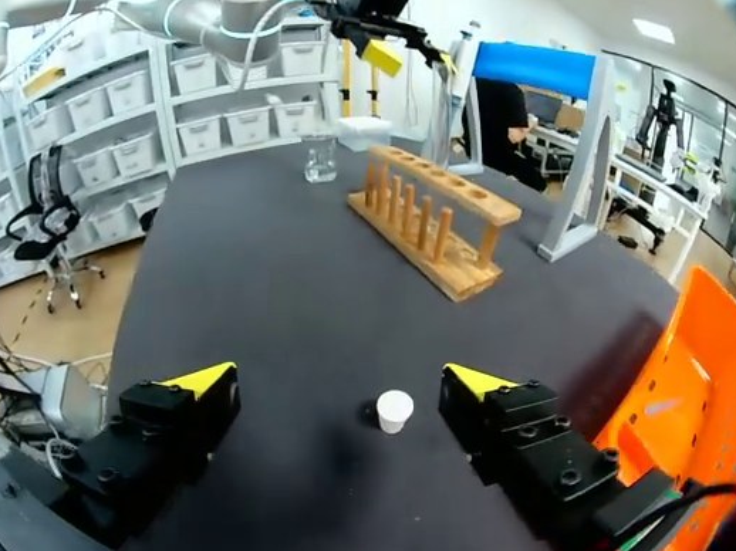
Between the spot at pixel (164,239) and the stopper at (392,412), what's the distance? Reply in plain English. The distance from the spot at pixel (164,239) to the stopper at (392,412) is 385 millimetres.
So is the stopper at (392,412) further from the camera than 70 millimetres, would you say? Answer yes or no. yes
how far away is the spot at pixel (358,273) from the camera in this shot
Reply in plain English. The distance from the camera to the spot at pixel (358,273) is 308 millimetres.
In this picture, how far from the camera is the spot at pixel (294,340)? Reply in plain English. The spot at pixel (294,340) appears at a camera distance of 236 millimetres.
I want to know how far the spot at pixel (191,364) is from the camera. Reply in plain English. Measured from the camera, the spot at pixel (191,364) is 206 millimetres away.
